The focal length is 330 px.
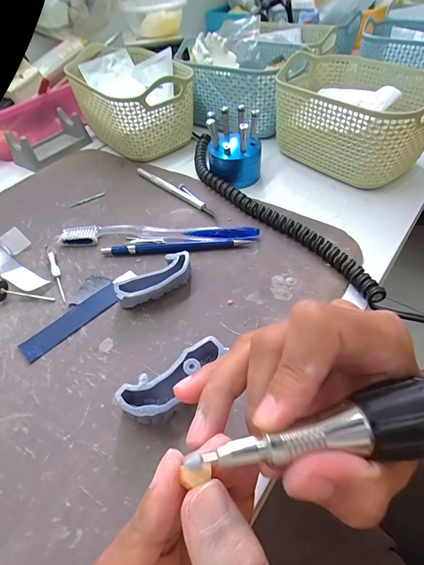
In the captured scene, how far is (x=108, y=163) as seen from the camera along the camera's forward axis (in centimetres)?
42.0

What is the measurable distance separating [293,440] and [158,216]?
0.884 feet

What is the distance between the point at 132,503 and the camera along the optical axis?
0.173 m

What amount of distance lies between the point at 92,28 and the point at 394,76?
44.0 cm

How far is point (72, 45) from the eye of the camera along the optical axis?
1.636 ft

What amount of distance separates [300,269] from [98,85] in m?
0.396

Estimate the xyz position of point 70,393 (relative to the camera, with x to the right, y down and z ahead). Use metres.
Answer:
(-0.094, 0.073, 0.216)

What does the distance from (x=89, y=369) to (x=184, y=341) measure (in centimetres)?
6.8

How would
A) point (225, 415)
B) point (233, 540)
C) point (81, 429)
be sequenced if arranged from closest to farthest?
point (233, 540), point (225, 415), point (81, 429)

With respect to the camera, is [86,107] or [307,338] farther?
[86,107]

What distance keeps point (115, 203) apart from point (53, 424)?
0.237 m

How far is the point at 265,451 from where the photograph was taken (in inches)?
4.37

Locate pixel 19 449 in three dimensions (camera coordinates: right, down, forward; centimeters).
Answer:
(-11.4, 9.9, 19.4)

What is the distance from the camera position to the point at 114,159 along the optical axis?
16.72 inches

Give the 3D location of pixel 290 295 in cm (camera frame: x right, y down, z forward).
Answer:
(6.2, 1.0, 25.8)

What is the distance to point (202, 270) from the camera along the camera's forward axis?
0.924 feet

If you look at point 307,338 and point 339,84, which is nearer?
point 307,338

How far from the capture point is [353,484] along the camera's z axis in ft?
0.342

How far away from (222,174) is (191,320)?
0.622ft

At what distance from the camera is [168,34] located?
500 mm

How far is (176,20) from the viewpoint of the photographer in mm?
497

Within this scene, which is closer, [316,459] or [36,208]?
[316,459]

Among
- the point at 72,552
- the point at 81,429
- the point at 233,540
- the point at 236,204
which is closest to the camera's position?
the point at 233,540
